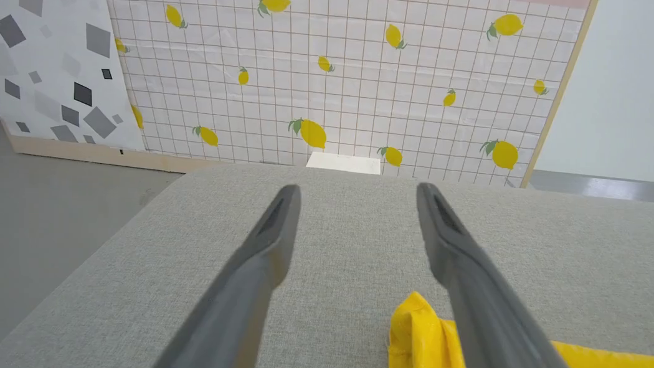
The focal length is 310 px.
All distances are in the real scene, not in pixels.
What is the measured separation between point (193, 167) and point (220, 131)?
183 mm

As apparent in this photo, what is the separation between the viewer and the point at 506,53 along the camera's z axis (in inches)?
29.99

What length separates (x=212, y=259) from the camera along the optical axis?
30.3 centimetres

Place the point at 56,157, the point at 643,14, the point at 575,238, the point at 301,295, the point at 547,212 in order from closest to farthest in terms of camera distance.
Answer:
the point at 301,295
the point at 575,238
the point at 547,212
the point at 643,14
the point at 56,157

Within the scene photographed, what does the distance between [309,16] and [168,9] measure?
1.272 feet

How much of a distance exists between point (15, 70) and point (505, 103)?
1.54 metres

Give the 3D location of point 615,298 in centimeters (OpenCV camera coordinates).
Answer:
(26.0, 10.5, 25.5)

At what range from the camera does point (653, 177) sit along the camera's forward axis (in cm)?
105.6

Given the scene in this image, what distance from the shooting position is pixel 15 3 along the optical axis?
34.19 inches

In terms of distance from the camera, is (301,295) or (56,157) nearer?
(301,295)

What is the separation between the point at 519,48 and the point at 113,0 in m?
1.10

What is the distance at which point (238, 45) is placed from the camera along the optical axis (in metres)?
0.85

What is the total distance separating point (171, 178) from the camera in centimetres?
111.5

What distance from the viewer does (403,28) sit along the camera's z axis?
30.37 inches

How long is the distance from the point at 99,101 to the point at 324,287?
3.619 ft

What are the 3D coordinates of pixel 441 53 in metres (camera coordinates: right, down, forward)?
(0.305, -0.351, 0.787)

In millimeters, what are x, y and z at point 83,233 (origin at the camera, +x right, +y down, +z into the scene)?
(-683, 138, 884)

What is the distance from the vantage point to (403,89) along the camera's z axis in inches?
33.56

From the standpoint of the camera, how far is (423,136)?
35.97 inches

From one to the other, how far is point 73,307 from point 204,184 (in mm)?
205

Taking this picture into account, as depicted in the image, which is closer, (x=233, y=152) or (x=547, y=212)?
(x=547, y=212)

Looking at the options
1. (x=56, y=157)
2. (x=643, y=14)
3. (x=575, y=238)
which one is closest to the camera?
(x=575, y=238)

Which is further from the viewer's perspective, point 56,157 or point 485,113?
point 56,157
